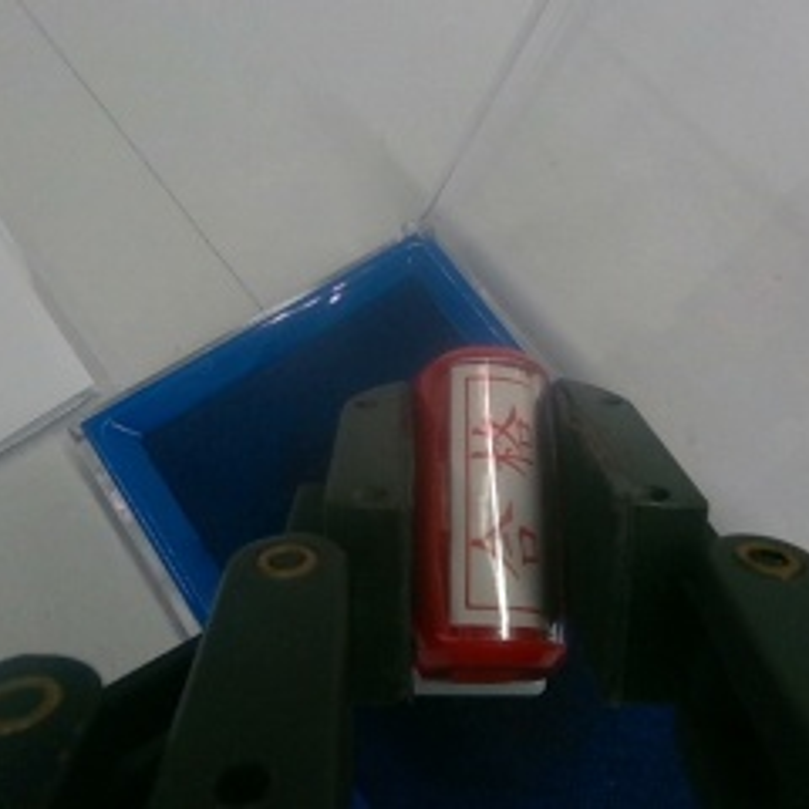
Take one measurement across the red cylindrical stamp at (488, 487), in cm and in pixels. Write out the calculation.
Real span ≈ 4.4 cm
Edge pixels: (488, 348), (488, 679)
Span in the image = 679 − 348 = 331 px
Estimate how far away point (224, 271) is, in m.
0.17
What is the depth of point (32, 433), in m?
0.15
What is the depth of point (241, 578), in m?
0.07
